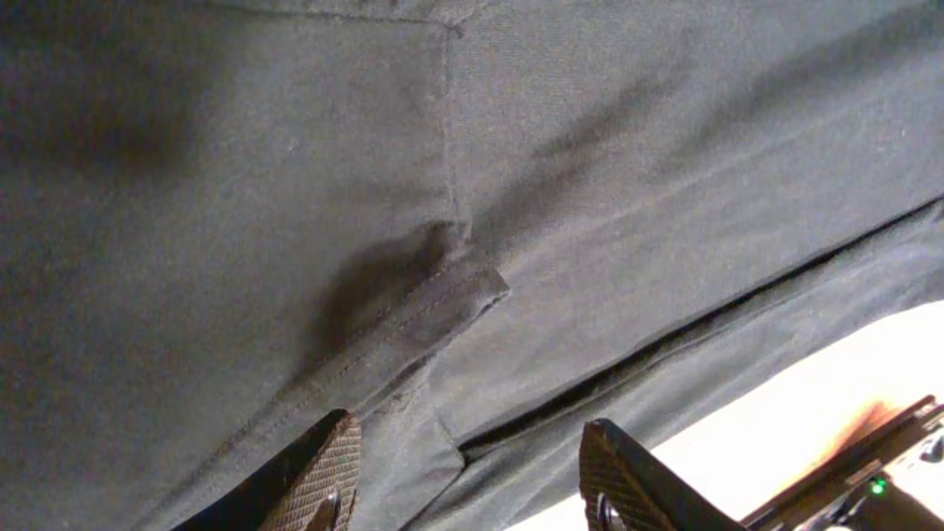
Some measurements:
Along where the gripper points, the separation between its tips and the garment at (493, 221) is 0.082 meters.
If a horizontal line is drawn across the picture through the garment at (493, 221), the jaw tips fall below it.
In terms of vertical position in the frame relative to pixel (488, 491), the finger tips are further up.
